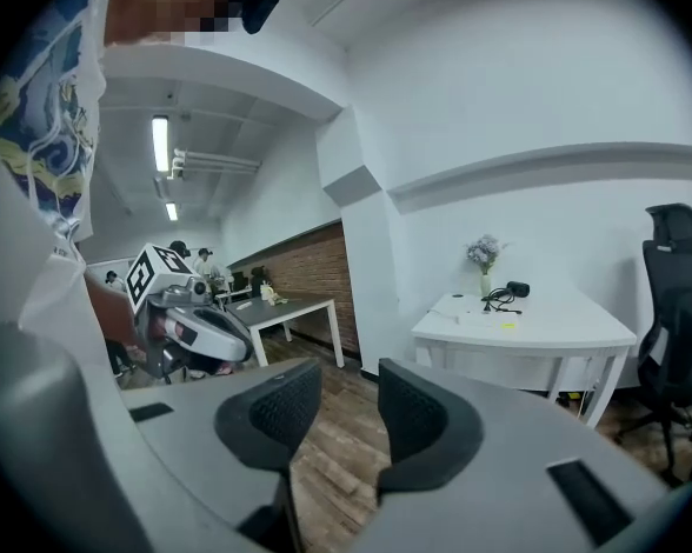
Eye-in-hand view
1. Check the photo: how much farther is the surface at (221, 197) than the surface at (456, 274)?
119.7 inches.
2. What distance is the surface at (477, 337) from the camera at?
20.0 inches.
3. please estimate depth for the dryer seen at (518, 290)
28.3 inches.
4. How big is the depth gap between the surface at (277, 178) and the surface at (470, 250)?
57.6 inches.
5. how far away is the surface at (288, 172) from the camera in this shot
81.6 inches.
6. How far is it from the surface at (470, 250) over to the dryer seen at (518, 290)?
13.8 inches.
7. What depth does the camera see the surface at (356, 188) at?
47.7 inches.
